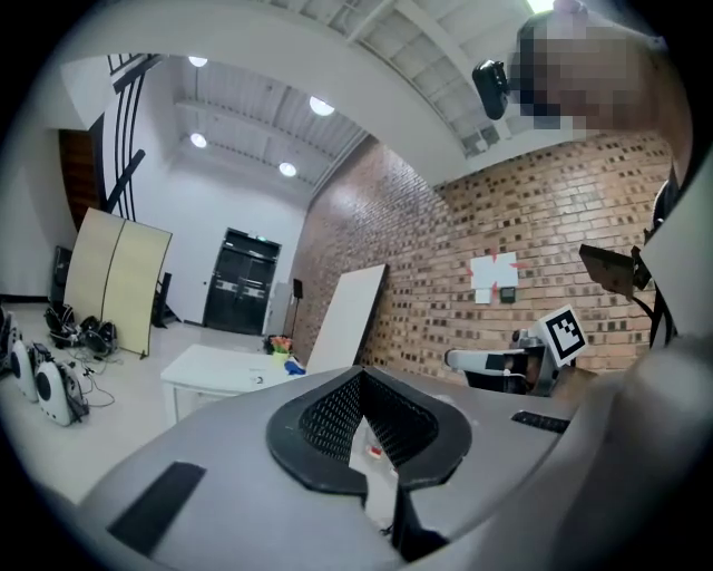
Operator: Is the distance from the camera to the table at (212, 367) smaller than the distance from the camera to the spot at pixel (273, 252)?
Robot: yes
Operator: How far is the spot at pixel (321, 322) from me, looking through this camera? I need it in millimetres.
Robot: 2752 mm, roughly.
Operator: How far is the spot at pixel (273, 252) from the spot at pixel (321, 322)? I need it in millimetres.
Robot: I get 4127 mm.
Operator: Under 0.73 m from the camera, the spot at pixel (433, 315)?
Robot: no
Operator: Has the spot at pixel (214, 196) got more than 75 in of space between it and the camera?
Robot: yes
